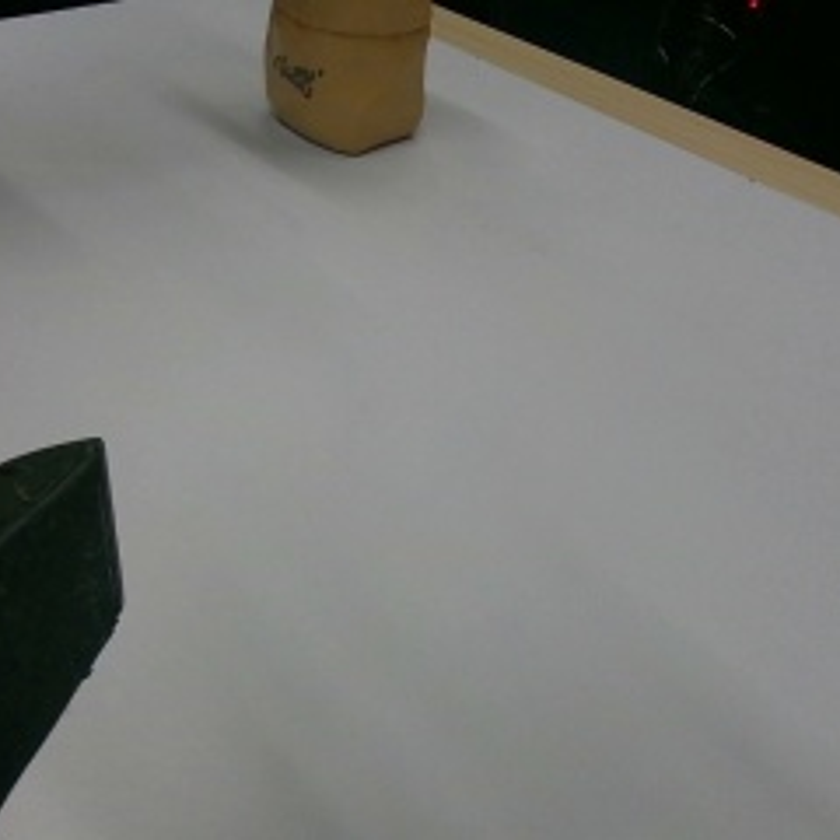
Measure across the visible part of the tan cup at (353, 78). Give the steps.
Real size ≈ 7.7 cm
Edges: (267, 78), (421, 78)
Apparent size = 421 − 267 = 154 px
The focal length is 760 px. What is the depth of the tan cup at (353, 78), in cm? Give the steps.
Distance from the camera = focal length × real size / apparent size = 760 × 7.7 / 154 = 38.0 cm
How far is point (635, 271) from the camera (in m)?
0.320
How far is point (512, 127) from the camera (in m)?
0.414
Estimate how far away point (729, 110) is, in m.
1.842
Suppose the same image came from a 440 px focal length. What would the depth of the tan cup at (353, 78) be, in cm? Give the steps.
Distance from the camera = focal length × real size / apparent size = 440 × 7.7 / 154 = 22.0 cm
